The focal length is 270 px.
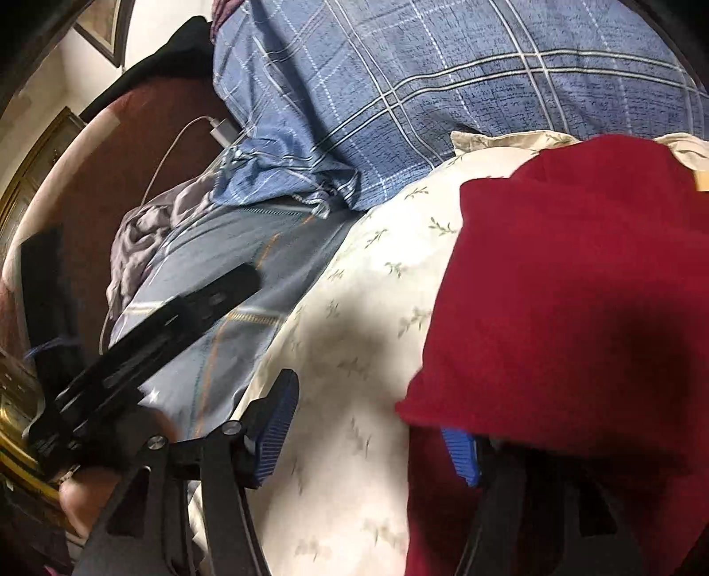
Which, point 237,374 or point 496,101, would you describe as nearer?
point 496,101

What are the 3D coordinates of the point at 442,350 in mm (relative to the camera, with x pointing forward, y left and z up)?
(105, -35, -22)

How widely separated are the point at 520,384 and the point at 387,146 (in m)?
0.270

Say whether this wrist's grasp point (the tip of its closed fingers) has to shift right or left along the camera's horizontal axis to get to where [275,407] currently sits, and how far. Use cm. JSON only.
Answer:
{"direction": "left", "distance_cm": 3.0}

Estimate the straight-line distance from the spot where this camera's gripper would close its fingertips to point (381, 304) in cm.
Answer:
4.9

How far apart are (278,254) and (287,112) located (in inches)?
7.26

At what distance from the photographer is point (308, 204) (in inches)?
13.05

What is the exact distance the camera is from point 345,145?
0.968 ft

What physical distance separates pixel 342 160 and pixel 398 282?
0.228 m

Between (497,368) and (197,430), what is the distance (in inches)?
11.16

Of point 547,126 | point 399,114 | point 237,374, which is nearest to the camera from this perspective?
point 547,126

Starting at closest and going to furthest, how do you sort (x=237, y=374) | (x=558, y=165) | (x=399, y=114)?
(x=558, y=165) → (x=399, y=114) → (x=237, y=374)

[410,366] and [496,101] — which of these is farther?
[496,101]

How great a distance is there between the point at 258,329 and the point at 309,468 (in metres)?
0.191

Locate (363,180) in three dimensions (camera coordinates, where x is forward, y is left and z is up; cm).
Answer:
(32.1, -0.8, 14.7)

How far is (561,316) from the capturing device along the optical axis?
7.1 centimetres

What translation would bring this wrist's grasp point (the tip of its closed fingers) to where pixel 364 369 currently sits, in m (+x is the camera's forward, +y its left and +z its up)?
(0.012, -0.003, -0.002)

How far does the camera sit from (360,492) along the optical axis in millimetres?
97

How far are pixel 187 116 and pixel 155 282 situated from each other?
0.359m

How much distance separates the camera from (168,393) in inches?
9.07

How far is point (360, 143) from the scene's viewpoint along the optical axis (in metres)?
0.280

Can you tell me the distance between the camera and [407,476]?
0.296 feet

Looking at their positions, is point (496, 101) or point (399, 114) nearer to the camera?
point (496, 101)

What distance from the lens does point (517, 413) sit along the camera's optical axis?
0.225 feet

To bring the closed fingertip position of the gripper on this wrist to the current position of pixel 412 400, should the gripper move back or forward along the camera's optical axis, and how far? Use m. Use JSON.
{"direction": "back", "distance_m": 0.024}

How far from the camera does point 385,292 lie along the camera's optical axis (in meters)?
0.168

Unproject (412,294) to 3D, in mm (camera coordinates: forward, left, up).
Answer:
(152, -32, 1)
